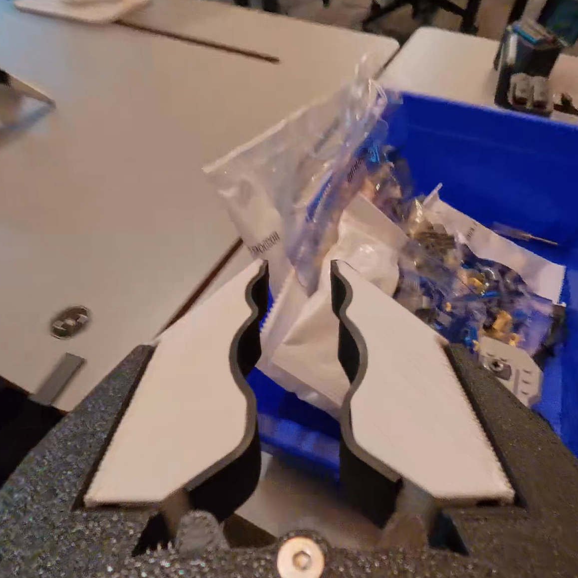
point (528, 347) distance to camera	29.8 cm
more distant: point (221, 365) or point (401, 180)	point (401, 180)
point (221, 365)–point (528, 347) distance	28.9 cm
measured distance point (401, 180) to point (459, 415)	29.0 cm
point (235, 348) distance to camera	9.4 cm
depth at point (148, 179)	47.6 cm
